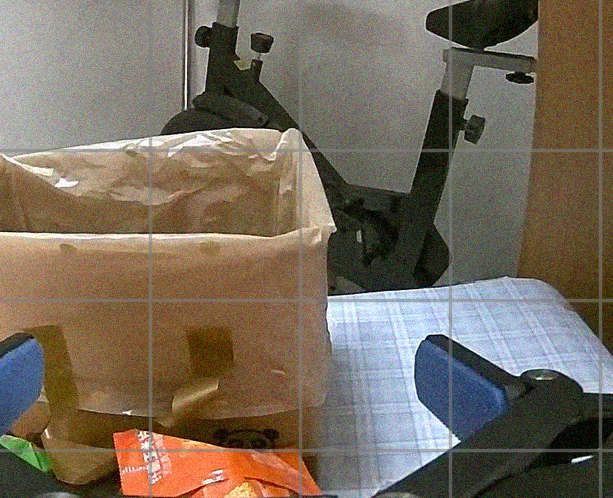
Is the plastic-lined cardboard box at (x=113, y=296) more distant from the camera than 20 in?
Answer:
no
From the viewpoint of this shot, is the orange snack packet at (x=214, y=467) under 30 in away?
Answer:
yes
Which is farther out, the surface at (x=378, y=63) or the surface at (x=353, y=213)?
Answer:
That's the surface at (x=378, y=63).
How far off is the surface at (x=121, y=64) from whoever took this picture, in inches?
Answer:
Approximately 55.9 in.
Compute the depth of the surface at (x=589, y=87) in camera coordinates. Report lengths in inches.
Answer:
Around 23.0 in.
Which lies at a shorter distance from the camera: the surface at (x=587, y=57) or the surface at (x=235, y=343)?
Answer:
The surface at (x=235, y=343) is closest.
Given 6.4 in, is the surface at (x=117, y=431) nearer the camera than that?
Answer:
no
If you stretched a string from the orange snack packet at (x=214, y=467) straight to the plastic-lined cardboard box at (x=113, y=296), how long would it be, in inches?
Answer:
Just about 4.5 in.
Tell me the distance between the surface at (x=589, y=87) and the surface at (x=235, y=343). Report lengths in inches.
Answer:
About 19.4 in.
